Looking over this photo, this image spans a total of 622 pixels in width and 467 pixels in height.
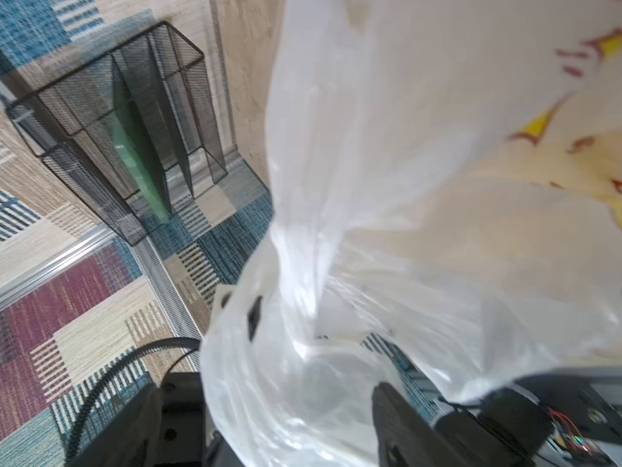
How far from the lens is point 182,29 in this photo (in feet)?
1.80

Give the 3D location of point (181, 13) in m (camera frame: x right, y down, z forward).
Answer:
(-0.249, -0.389, 0.529)

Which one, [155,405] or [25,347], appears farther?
[25,347]

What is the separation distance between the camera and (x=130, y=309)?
2.299 ft

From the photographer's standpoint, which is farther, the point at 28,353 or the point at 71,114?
the point at 28,353

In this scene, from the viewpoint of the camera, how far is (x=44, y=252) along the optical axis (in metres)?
0.66

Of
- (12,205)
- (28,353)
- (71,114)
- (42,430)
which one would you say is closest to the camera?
(71,114)

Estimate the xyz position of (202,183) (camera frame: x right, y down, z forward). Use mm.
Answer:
(-338, -142, 858)

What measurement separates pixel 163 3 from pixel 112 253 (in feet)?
1.92

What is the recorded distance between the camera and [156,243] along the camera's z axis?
30.75 inches

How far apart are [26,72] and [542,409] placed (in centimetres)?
87.4

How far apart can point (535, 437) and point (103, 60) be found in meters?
0.82

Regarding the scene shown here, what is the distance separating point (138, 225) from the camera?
646 millimetres

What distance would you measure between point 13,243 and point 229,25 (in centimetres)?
65.9

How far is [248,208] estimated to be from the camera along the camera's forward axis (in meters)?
0.86

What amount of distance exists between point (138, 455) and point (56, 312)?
870 millimetres

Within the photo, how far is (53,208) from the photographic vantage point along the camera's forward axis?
59.7 cm

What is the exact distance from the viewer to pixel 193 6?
1.762ft

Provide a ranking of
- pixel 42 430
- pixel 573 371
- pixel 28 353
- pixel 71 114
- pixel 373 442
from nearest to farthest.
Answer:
1. pixel 373 442
2. pixel 573 371
3. pixel 71 114
4. pixel 42 430
5. pixel 28 353

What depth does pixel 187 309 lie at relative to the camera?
69.2 centimetres

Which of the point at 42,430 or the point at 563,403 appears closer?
the point at 563,403

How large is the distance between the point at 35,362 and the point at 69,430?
0.593 ft

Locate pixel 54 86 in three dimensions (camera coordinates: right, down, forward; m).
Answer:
(-0.424, -0.227, 0.425)
